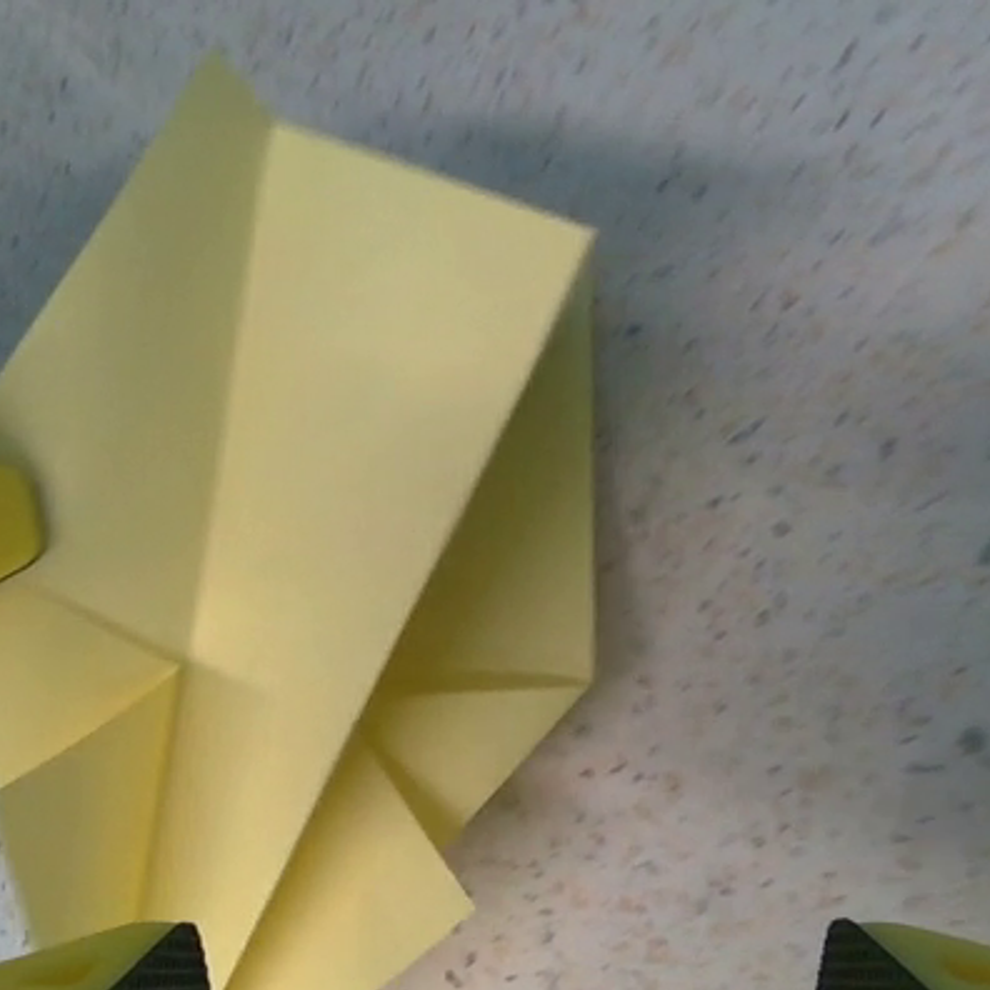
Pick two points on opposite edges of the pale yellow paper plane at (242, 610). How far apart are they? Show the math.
Actual size ≈ 9.2 cm
Edges: (43, 505), (520, 757)
Size in pixels = √((520 - 43)² + (757 - 505)²) = 539 px
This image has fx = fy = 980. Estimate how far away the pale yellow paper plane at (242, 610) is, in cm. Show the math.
Distance = focal length × actual size / size in pixels = 980 × 9.2 / 539 = 16.7 cm
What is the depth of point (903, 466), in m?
0.17
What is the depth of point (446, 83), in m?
0.23
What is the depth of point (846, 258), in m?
0.18
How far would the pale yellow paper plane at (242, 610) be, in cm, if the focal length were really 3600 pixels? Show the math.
Distance = focal length × actual size / size in pixels = 3600 × 9.2 / 539 = 61.4 cm
